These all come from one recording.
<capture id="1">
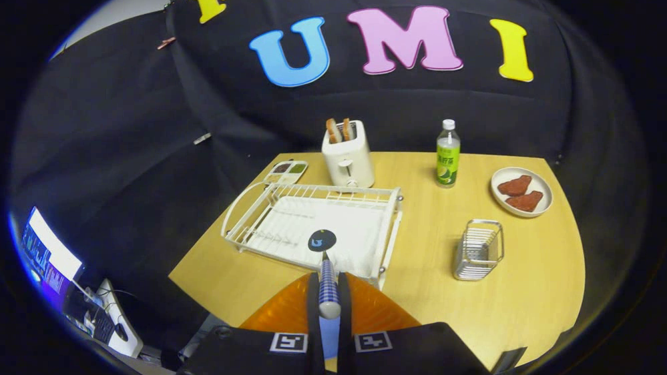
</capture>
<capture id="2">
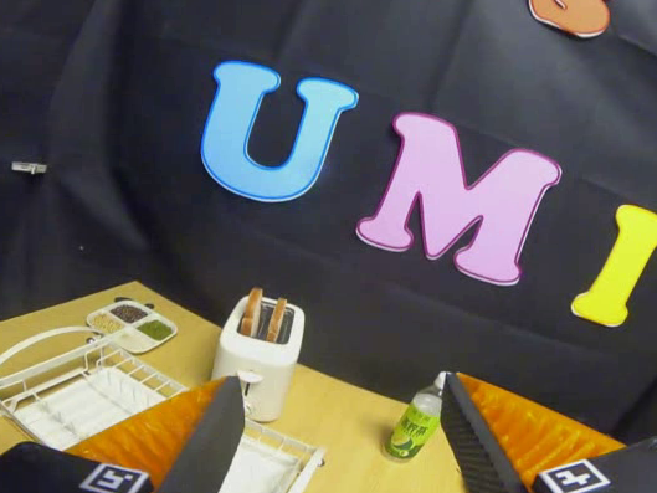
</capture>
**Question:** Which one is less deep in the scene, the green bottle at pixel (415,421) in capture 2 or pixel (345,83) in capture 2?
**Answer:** the green bottle at pixel (415,421) in capture 2

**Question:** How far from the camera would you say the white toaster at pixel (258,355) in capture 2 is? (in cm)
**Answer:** approximately 57.3 cm

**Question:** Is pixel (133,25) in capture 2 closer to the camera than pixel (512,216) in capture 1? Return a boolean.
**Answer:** false

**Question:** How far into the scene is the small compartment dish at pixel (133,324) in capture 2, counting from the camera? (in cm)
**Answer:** approximately 73.7 cm

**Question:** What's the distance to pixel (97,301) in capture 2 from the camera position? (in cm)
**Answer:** approximately 79.5 cm

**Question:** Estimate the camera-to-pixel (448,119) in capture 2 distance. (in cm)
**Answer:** approximately 72.6 cm

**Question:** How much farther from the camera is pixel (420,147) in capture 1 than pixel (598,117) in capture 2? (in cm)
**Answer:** 16.0 cm

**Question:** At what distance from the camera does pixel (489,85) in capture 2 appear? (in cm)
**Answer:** approximately 69.2 cm

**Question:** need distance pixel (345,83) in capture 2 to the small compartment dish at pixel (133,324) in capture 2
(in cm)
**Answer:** approximately 69.8 cm

